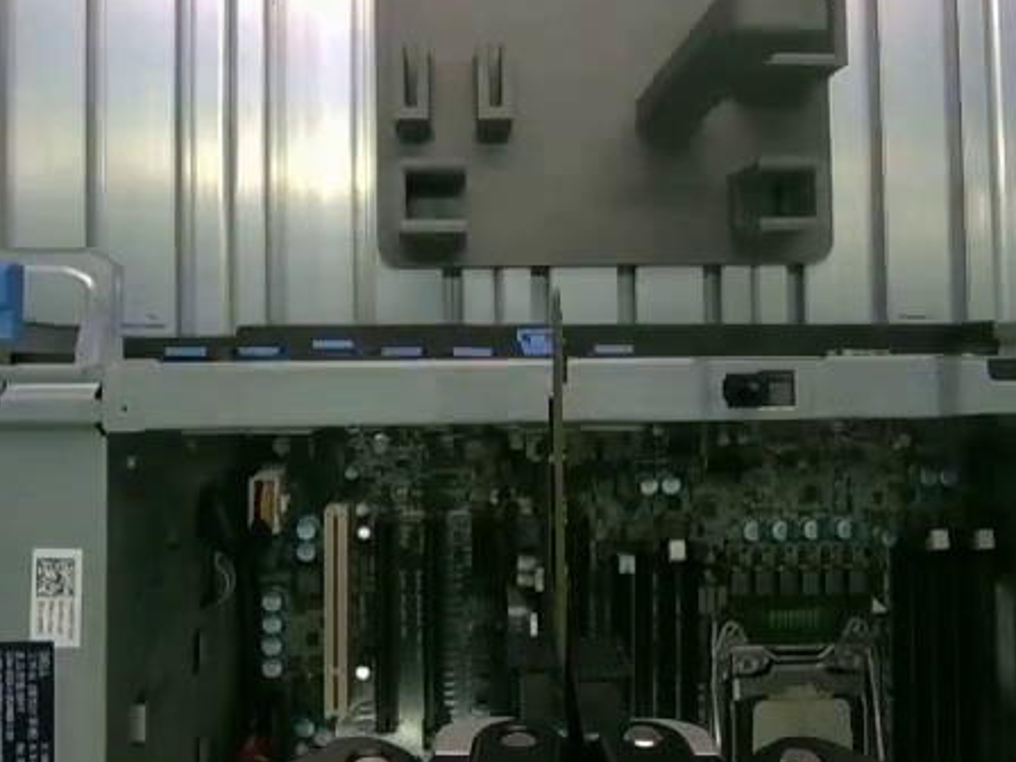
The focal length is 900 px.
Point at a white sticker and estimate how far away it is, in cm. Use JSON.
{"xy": [57, 574], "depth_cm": 23.3}
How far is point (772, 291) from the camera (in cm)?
41.5
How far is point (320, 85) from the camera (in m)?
0.407
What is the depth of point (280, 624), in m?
0.370
